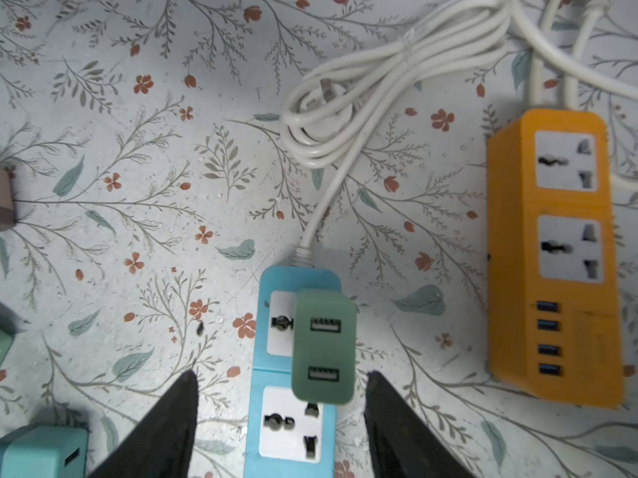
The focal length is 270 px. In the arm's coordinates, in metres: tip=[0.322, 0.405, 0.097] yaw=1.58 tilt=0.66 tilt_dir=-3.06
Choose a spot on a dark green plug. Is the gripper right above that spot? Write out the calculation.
Dark green plug: pixel (323, 345)
Where the gripper would land: (286, 348)
Offset right in the image ≈ 0.017 m
Offset up in the image ≈ 0.010 m
Image right, in the arm's axes = (cos(yaw), sin(yaw)) = (cos(1.58), sin(1.58)) = (-0.009, 1.000)
Image up, in the arm's axes = (-sin(yaw), cos(yaw)) = (-1.000, -0.009)
Move = offset right × image right + offset up × image up = 0.017 × (-0.009, 1.000) + 0.010 × (-1.000, -0.009) = (-0.010, 0.017) m
Goal = tip + move = (0.322, 0.405) + (-0.010, 0.017) = (0.312, 0.422) m
Distance to move = √((-0.010)² + 0.017²) = 0.01972 m
Lined up (within 0.02 m)? 0.01972 < 0.02, so yes
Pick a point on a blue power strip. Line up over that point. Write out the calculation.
Blue power strip: pixel (286, 430)
Where the gripper would land: (286, 348)
Offset right in the image ≈ 0.000 m
Offset up in the image ≈ -0.040 m
Image right, in the arm's axes = (cos(yaw), sin(yaw)) = (cos(1.58), sin(1.58)) = (-0.009, 1.000)
Image up, in the arm's axes = (-sin(yaw), cos(yaw)) = (-1.000, -0.009)
Move = offset right × image right + offset up × image up = 0.000 × (-0.009, 1.000) + (-0.040) × (-1.000, -0.009) = (0.040, 0.000) m
Goal = tip + move = (0.322, 0.405) + (0.040, 0.000) = (0.362, 0.405) m
Distance to move = √(0.040² + 0.000²) = 0.040 m
Lined up before moving (within 0.02 m)? 0.040 ≥ 0.02, so no
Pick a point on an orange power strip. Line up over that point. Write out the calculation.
Orange power strip: pixel (554, 256)
Where the gripper would land: (286, 348)
Offset right in the image ≈ 0.153 m
Offset up in the image ≈ 0.048 m
Image right, in the arm's axes = (cos(yaw), sin(yaw)) = (cos(1.58), sin(1.58)) = (-0.009, 1.000)
Image up, in the arm's axes = (-sin(yaw), cos(yaw)) = (-1.000, -0.009)
Move = offset right × image right + offset up × image up = 0.153 × (-0.009, 1.000) + 0.048 × (-1.000, -0.009) = (-0.049, 0.153) m
Goal = tip + move = (0.322, 0.405) + (-0.049, 0.153) = (0.273, 0.558) m
Distance to move = √((-0.049)² + 0.153²) = 0.161 m
Lined up before moving (within 0.02 m)? 0.161 ≥ 0.02, so no
